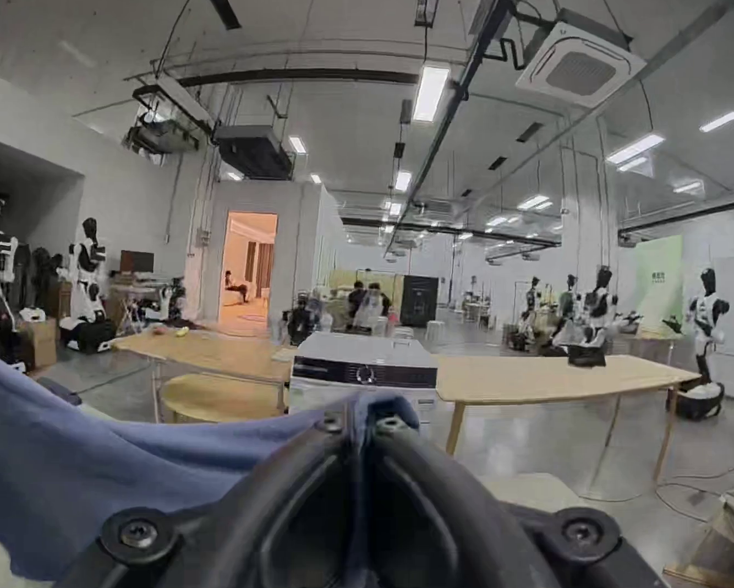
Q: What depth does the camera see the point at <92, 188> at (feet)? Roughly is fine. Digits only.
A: 11
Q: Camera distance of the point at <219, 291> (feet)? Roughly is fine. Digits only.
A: 20
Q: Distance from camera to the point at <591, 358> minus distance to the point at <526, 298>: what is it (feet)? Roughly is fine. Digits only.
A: -14
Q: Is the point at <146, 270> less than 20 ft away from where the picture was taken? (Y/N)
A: Y
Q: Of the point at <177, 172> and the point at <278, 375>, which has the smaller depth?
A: point at <278, 375>
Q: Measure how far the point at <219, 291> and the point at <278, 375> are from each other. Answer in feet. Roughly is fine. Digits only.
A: 18
